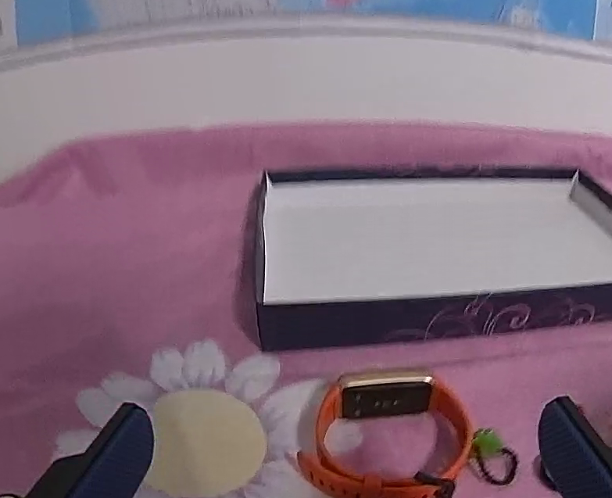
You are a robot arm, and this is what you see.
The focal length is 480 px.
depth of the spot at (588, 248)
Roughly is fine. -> About 339 mm from the camera.
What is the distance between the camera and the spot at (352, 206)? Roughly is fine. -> It's about 401 mm away.
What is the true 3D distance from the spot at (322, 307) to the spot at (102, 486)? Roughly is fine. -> Somewhere around 169 mm.
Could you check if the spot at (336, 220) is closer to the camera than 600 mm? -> yes
